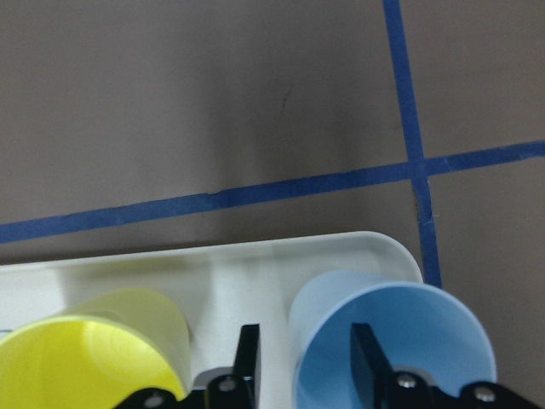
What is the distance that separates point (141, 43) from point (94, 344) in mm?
160

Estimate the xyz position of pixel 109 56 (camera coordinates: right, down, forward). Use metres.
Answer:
(-0.087, -0.079, 0.208)

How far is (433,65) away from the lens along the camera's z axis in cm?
22.8

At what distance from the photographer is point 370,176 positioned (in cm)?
22.7

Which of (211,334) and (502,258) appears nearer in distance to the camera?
(211,334)

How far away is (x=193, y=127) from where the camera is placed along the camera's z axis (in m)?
0.214

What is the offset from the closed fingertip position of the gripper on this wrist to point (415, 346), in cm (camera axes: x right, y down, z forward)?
(5.1, 0.6, 1.9)

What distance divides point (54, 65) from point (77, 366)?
15.4cm

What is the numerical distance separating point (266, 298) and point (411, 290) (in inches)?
3.25

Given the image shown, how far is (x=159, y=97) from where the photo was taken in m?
0.212

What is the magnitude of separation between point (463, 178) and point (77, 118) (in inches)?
8.61

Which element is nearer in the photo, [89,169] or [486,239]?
[89,169]

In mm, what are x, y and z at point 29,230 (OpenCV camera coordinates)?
(-129, 13, 206)

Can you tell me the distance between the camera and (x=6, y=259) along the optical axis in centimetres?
20.5

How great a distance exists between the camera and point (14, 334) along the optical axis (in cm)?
12.9

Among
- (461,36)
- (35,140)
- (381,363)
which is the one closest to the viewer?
(381,363)

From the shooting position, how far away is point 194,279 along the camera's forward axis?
21.4 centimetres

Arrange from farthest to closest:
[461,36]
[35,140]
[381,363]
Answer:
[461,36] > [35,140] > [381,363]

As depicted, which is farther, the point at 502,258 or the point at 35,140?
the point at 502,258

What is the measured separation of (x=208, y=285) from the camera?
21.5 centimetres

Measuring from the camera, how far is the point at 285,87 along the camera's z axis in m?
0.219

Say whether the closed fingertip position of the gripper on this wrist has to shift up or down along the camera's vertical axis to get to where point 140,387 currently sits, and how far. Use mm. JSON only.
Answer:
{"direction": "down", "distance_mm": 38}

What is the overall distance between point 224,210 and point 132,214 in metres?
0.049

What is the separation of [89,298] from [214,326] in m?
0.067

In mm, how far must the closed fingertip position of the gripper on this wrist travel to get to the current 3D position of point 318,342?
58

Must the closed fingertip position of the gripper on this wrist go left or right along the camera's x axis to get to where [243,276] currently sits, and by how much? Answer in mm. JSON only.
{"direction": "left", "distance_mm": 30}

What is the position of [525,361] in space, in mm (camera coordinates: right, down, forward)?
(155, 96, 242)
